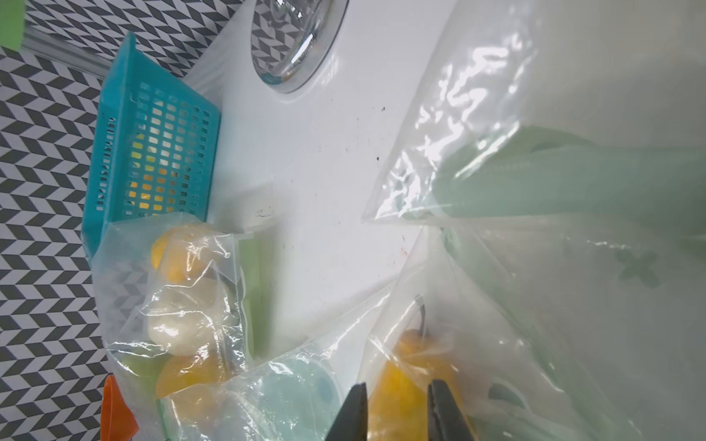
From where the picture was taken, point (558, 243) is about 0.114 m away.
The estimated depth of point (124, 436) from the camera is 0.468 m.
The range from the camera to point (94, 43) is 0.554 m.
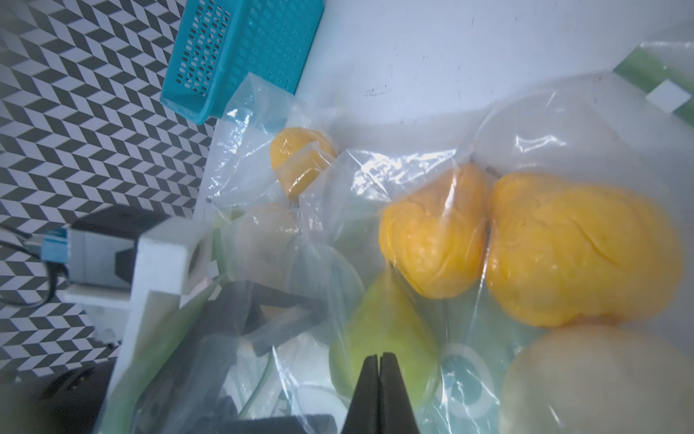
From where the picture was taken, point (370, 413) is about 0.066 m away.
The estimated depth of point (513, 107) from the camera is 0.171 m.
The range from the camera to point (397, 214) is 0.150 m.
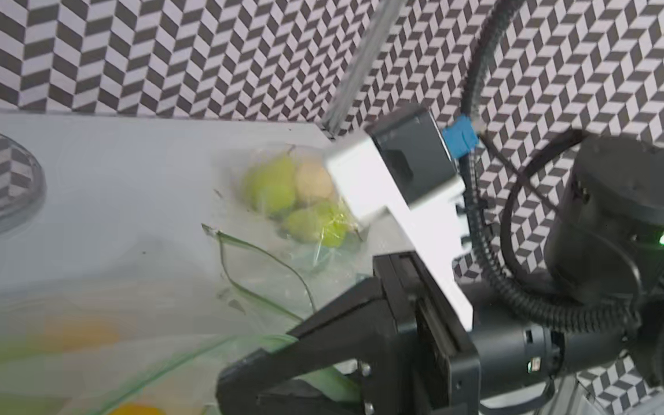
From where the picture was taken, point (76, 154) is about 0.589 m away.
The estimated depth of point (304, 51) from the camera is 0.771 m.
The range from the camera to point (391, 124) is 0.146 m.
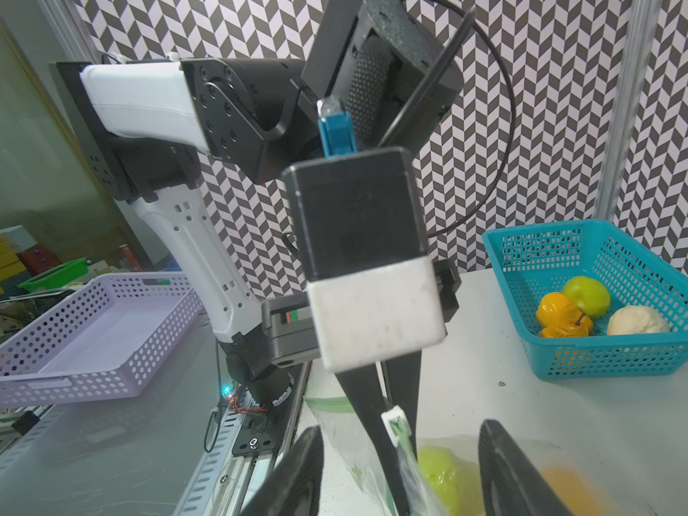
From where the picture was taken, point (523, 139) is about 0.567 m away.
The estimated depth of point (678, 328) from the camera is 0.375 m.
The range from the camera to point (114, 148) is 0.318 m.
